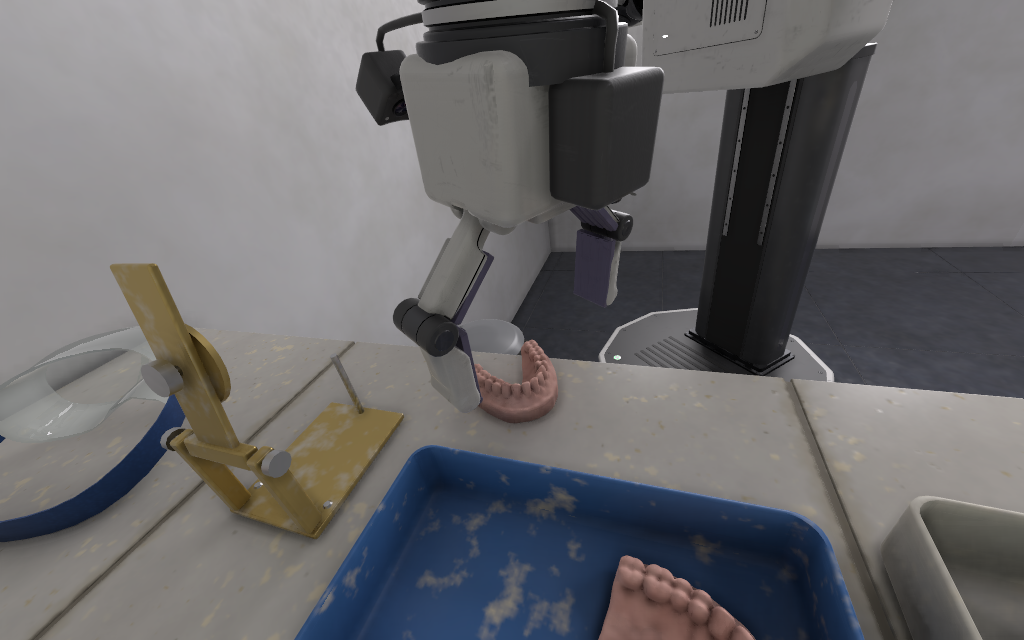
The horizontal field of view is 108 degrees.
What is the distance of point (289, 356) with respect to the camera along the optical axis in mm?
407

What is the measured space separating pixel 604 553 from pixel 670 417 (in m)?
0.108

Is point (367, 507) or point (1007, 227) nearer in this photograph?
point (367, 507)

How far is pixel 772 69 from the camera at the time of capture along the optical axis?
0.525 m

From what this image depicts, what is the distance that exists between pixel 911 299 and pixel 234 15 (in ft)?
7.456

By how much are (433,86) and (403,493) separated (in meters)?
0.197

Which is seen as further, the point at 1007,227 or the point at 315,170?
the point at 1007,227

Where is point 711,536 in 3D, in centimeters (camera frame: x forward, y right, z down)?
(18.5, 9.8, 10.7)

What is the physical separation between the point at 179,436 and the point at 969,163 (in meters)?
2.690

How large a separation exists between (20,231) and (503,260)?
4.540 feet

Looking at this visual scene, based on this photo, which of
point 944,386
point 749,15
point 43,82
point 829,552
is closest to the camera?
point 829,552

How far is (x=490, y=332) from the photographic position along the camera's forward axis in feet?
3.450

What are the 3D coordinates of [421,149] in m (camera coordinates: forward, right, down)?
(0.137, -0.033, -0.062)

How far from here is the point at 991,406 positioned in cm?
23.5

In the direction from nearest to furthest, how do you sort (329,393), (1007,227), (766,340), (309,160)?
(329,393), (309,160), (766,340), (1007,227)

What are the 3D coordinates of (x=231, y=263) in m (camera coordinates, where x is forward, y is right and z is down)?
(0.590, -0.439, -0.088)

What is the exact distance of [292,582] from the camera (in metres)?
0.207

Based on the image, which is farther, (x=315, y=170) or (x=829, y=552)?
(x=315, y=170)

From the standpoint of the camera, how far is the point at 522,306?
192.4cm

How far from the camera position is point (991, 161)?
1603 millimetres

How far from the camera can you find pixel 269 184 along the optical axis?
0.641m

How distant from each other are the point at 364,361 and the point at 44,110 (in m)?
0.441

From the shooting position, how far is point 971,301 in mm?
1453
